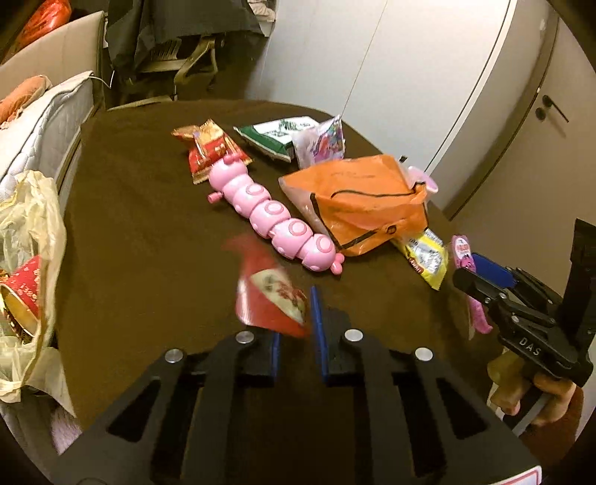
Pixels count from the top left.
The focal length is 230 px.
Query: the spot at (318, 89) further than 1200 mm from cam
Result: No.
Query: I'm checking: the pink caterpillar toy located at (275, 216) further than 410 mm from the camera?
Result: No.
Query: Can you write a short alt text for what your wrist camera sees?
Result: A black gripper reaches over a brown table with colourful wrappers and a pink segmented toy on it.
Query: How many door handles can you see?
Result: Just one
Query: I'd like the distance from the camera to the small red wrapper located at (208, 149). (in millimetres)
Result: 210 mm.
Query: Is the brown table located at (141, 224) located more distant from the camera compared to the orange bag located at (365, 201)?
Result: No.
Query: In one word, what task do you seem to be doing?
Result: Tidying
